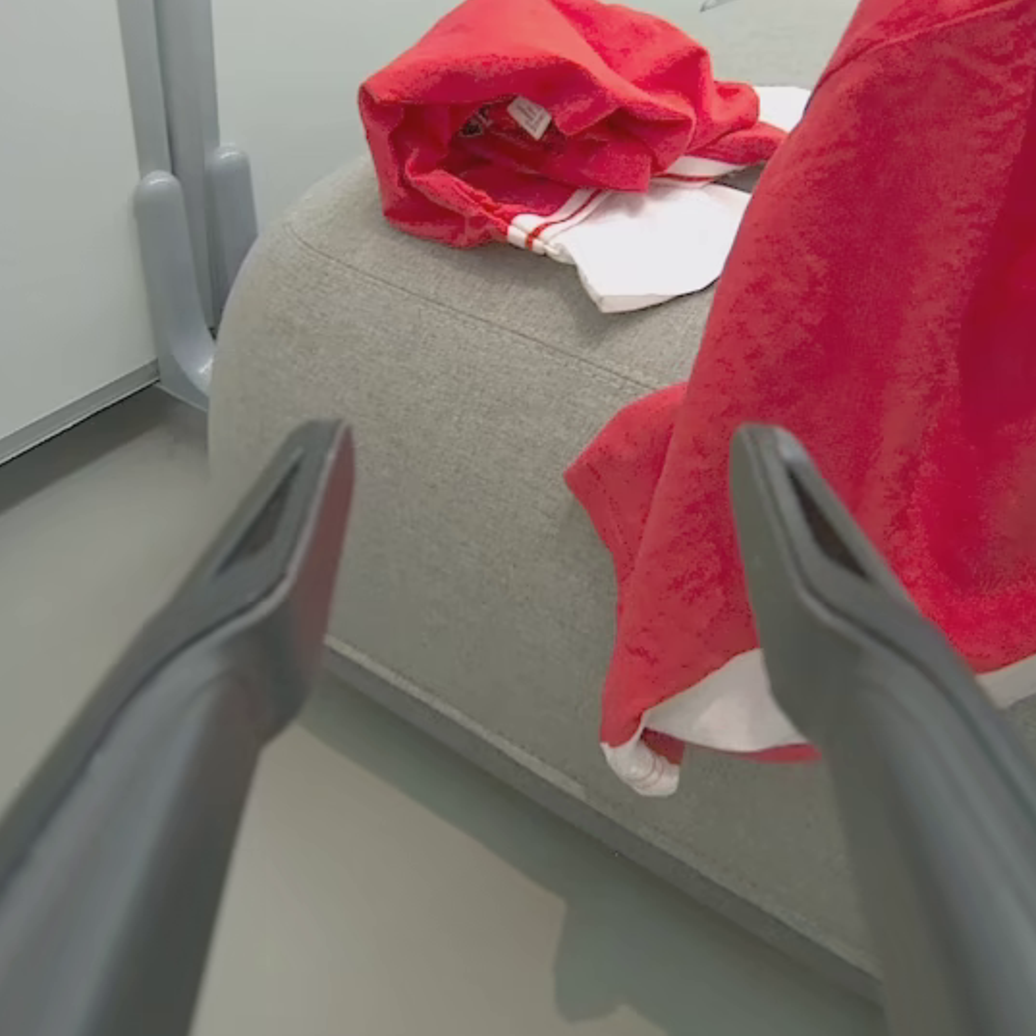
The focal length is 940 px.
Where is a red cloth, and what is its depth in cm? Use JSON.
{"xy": [602, 78], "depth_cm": 39.9}
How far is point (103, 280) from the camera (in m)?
0.706
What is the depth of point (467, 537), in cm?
42.6
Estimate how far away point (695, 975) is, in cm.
51.2
